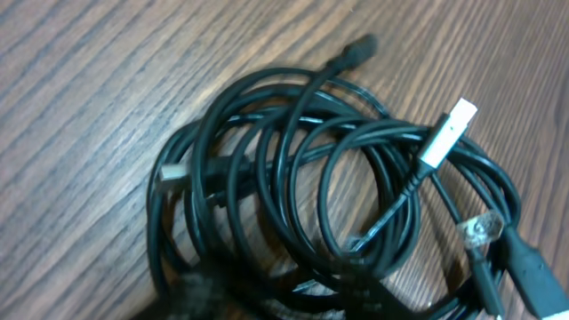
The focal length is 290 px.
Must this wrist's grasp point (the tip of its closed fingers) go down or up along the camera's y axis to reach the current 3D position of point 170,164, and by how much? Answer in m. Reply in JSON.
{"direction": "up", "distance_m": 0.032}

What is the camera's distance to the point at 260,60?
0.458 ft

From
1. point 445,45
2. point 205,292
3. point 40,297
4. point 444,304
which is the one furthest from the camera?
point 445,45

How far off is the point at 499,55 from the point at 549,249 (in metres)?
0.115

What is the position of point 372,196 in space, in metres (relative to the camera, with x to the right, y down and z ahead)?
(0.041, 0.017, 0.137)

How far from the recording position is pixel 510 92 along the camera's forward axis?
17.1 cm

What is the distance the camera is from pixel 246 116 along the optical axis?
125 mm

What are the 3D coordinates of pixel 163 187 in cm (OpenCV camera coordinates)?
(-4.6, 1.0, 10.9)

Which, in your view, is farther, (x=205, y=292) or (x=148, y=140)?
(x=148, y=140)

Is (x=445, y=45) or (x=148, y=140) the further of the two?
(x=445, y=45)

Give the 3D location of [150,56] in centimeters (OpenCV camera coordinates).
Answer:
(-6.0, -4.7, 12.9)

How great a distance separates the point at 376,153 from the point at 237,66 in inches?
3.01

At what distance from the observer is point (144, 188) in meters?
0.116

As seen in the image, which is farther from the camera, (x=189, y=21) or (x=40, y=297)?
(x=189, y=21)

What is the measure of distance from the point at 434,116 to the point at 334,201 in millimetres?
75

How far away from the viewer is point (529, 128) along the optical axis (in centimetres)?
16.8

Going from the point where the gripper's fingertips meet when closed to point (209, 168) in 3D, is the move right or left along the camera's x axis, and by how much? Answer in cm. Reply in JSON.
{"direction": "left", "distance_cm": 2.8}

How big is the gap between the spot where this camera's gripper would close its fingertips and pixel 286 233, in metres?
0.016

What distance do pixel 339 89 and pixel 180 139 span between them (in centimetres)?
8.0

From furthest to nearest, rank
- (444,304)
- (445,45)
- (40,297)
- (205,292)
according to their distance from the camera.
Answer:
(445,45) > (444,304) > (40,297) > (205,292)

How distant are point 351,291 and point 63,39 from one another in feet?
0.487

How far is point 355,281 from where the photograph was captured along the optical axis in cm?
7.2

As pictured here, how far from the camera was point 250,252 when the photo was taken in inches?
4.18

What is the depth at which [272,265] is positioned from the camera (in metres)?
0.120

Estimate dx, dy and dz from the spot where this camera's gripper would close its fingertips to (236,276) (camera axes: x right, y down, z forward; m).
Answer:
(-0.018, 0.011, 0.015)

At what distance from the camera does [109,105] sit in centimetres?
12.0

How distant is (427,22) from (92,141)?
18.5cm
